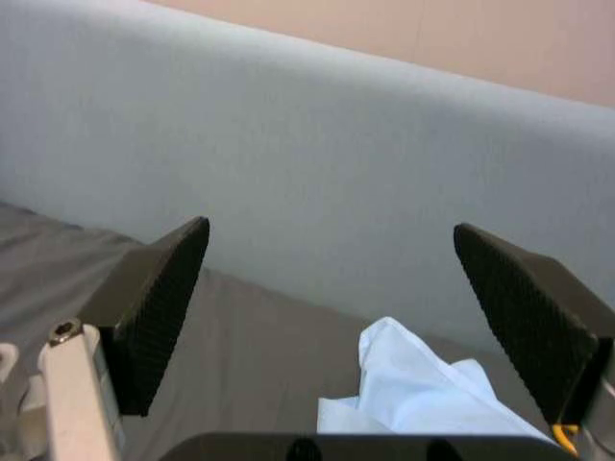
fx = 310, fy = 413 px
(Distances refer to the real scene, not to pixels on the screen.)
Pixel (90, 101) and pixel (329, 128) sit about 43.2 cm from each other.
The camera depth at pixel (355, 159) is 47.2 cm.
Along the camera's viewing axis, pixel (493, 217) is 44.6 cm out.
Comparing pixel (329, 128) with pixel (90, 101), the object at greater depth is pixel (90, 101).
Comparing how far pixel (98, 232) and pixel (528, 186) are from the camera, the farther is pixel (98, 232).
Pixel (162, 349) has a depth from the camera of 9.2 cm.
